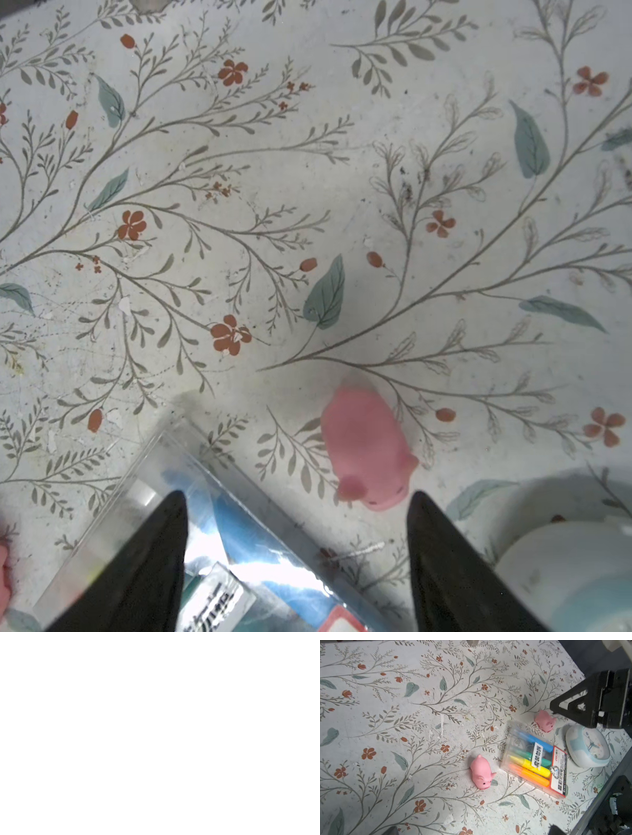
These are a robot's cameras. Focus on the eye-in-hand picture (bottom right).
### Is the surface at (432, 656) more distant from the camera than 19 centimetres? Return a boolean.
true

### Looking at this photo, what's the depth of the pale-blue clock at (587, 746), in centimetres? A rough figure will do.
approximately 32 centimetres

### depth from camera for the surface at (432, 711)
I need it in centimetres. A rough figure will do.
approximately 26 centimetres

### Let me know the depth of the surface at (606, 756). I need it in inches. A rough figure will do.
approximately 13 inches

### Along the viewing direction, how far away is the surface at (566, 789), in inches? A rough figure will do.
approximately 12 inches

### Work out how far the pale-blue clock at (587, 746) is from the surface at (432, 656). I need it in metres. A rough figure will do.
approximately 0.37 metres

